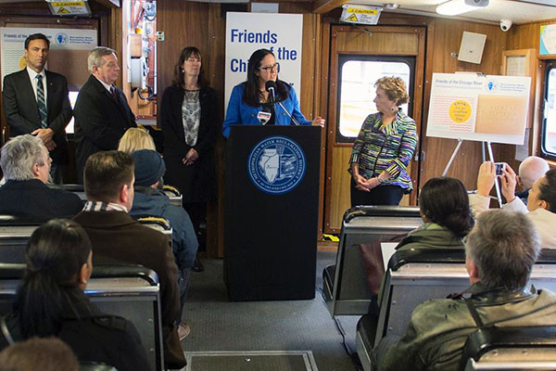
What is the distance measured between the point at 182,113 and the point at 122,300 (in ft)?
11.3

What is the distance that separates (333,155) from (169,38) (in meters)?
2.03

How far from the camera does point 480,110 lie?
6586mm

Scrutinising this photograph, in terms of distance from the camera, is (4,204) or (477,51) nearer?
(4,204)

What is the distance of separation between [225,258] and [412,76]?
3.00 m

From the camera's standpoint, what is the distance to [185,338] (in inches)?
172

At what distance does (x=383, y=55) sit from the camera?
6766 millimetres

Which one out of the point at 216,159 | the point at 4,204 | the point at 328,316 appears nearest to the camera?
the point at 4,204

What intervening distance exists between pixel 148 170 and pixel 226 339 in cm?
133

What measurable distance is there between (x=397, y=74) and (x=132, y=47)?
15.0ft

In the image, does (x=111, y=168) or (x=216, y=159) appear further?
(x=216, y=159)

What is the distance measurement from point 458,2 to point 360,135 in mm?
1431

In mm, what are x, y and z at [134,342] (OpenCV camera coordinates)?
(-435, 477, 2031)

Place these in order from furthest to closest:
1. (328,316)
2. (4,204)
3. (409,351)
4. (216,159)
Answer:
1. (216,159)
2. (328,316)
3. (4,204)
4. (409,351)

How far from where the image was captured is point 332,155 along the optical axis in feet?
22.6

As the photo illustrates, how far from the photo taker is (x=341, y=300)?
3.92 meters

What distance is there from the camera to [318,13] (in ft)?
20.4

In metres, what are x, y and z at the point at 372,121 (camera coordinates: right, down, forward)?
(0.77, -0.51, 5.42)

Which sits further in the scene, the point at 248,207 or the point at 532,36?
the point at 532,36

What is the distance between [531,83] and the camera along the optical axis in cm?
648

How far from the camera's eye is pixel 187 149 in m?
5.80

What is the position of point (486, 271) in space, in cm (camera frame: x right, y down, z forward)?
(65, 27, 210)

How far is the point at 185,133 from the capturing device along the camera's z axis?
579cm
